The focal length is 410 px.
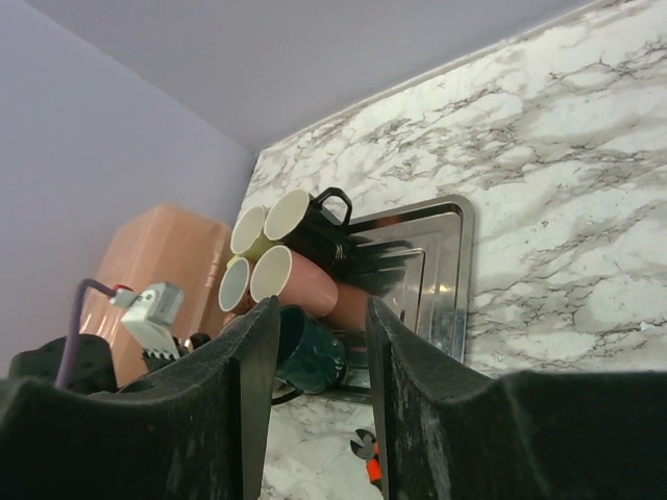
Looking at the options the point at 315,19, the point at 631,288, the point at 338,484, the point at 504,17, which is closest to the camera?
the point at 631,288

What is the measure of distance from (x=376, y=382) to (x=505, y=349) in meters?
0.33

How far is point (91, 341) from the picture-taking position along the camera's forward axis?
0.33 m

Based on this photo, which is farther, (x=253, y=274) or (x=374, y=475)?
(x=253, y=274)

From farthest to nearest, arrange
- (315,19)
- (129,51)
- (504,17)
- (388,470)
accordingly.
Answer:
(129,51)
(315,19)
(504,17)
(388,470)

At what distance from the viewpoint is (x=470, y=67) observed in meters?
0.60

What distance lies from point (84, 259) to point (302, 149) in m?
0.46

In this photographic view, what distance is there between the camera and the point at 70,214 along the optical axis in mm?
725

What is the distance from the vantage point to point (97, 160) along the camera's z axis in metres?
0.77

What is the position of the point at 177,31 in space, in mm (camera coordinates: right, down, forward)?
(-280, -390, 712)

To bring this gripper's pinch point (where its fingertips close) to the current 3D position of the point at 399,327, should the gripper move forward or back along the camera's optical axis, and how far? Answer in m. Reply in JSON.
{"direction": "back", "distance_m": 0.039}

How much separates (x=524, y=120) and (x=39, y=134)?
77.7 cm

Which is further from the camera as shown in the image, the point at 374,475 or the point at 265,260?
the point at 265,260

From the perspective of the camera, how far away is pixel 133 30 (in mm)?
732

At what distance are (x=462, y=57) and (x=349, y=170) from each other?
0.24m

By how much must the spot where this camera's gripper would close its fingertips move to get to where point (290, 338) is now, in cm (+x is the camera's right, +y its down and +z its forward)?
(-5.6, 9.4, 39.6)

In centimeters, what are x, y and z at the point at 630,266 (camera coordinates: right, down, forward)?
(25.7, 1.2, 35.3)

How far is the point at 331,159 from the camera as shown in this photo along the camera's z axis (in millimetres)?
743

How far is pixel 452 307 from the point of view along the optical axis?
453 millimetres

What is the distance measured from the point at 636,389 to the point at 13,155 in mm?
872

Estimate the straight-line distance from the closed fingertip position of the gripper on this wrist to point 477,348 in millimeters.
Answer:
316

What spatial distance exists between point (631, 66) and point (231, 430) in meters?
0.53

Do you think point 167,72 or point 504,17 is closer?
point 504,17

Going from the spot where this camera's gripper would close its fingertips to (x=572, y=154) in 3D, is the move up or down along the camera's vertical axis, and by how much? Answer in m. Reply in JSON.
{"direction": "up", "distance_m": 0.124}

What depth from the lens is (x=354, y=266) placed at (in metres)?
0.59

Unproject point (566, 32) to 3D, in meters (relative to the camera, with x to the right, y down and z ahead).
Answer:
(0.287, -0.275, 0.505)

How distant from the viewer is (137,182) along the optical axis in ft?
2.67
